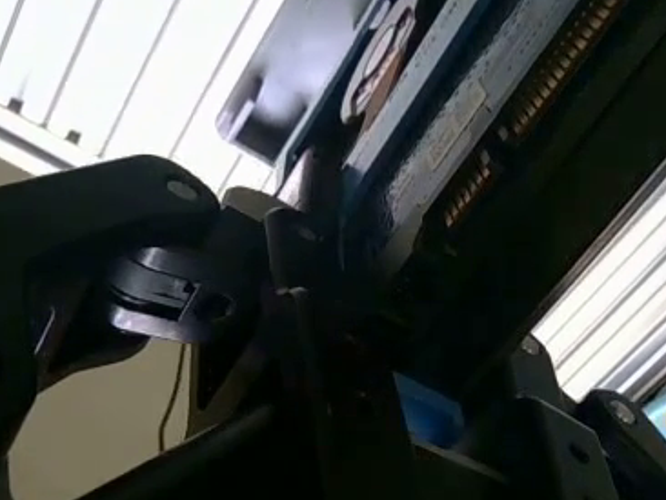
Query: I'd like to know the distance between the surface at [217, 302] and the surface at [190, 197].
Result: Approx. 1.7 centimeters
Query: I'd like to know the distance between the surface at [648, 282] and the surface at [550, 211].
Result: Approx. 46.7 centimeters
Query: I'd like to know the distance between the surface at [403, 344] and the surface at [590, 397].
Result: Approx. 3.4 centimeters
